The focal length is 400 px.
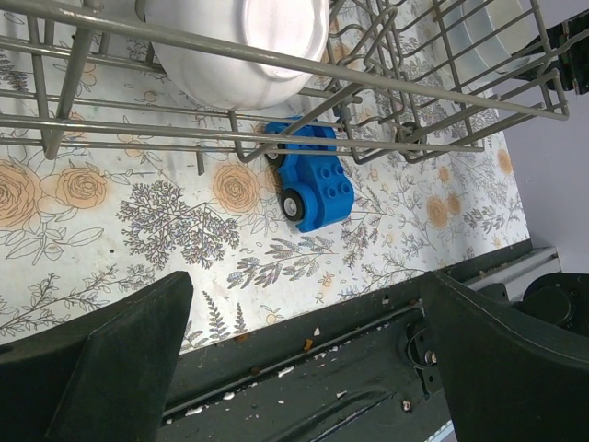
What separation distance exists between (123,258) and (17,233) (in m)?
0.056

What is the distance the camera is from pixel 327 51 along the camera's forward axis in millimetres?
402

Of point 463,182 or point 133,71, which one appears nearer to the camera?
point 133,71

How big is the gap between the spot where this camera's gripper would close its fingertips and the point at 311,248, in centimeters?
19.2

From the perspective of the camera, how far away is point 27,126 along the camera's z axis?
0.161 metres

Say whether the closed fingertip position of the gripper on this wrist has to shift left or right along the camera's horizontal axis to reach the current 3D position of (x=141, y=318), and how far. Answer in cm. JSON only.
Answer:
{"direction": "left", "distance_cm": 4.6}

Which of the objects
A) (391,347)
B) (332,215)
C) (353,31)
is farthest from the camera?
(353,31)

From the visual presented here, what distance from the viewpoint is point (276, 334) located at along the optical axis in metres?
0.308

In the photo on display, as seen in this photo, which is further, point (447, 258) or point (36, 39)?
point (447, 258)

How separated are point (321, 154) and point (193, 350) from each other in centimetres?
17.3

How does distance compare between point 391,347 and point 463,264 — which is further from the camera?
point 463,264

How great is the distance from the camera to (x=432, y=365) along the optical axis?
1.245ft

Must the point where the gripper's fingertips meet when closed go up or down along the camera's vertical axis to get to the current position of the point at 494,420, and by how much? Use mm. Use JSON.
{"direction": "down", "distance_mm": 26}

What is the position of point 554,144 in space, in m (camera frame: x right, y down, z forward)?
(0.424, -0.125, 0.620)

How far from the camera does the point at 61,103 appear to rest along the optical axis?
14.7 cm

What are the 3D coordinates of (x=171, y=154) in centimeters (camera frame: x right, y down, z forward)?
(-8.7, -4.7, 28.5)

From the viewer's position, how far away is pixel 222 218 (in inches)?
11.71

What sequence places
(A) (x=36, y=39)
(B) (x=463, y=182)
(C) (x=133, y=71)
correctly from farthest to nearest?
(B) (x=463, y=182)
(C) (x=133, y=71)
(A) (x=36, y=39)

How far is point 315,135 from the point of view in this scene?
1.087 ft

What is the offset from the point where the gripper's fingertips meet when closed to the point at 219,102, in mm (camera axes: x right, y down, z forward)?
(-50, -91, 90)

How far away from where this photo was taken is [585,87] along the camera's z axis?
41.4cm

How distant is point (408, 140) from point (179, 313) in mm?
290

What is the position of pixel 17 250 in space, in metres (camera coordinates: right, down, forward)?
(-0.151, 0.016, 0.222)

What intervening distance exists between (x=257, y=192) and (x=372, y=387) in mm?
198

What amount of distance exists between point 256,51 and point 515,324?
0.110 meters

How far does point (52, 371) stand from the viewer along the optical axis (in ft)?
0.232

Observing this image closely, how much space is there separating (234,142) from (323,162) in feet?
0.239
